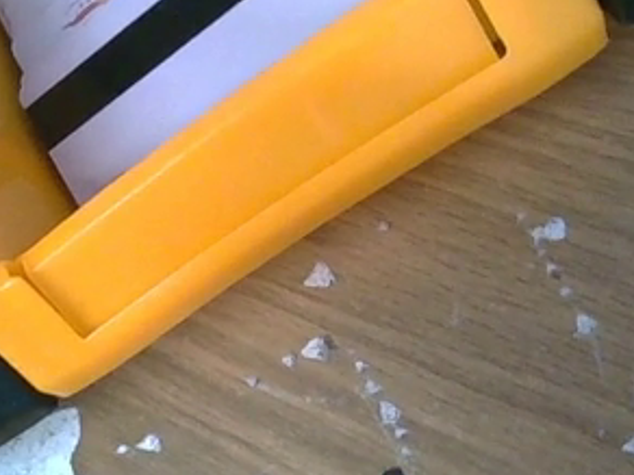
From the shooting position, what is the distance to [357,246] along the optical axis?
0.589ft

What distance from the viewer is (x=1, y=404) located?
0.162 meters

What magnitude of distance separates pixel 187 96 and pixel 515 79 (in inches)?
2.91

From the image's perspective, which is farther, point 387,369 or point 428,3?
point 387,369

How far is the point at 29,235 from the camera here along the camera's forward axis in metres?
0.171

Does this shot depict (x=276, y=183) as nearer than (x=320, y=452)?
Yes

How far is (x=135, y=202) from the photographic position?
14.8cm

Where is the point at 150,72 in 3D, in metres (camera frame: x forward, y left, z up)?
(0.189, 0.038, 0.037)

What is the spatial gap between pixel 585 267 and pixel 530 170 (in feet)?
0.071

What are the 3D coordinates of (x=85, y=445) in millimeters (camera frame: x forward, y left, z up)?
(190, 53, -48)

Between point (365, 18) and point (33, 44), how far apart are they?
0.334 ft

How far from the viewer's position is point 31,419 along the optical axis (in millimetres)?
168

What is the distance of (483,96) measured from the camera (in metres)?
0.143

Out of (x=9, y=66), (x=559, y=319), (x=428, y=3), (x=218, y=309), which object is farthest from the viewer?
(x=9, y=66)

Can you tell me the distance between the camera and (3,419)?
16.4 centimetres

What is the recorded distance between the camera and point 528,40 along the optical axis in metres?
0.139

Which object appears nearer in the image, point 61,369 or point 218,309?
point 61,369

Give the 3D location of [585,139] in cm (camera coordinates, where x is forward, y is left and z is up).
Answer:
(16.9, -4.9, 1.8)

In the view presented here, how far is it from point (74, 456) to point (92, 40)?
3.86 inches

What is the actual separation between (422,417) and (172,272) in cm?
5.5

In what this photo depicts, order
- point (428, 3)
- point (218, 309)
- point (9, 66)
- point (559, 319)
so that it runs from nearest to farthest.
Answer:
point (428, 3) < point (559, 319) < point (218, 309) < point (9, 66)

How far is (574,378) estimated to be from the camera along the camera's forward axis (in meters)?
0.158

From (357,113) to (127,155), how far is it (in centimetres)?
6.7
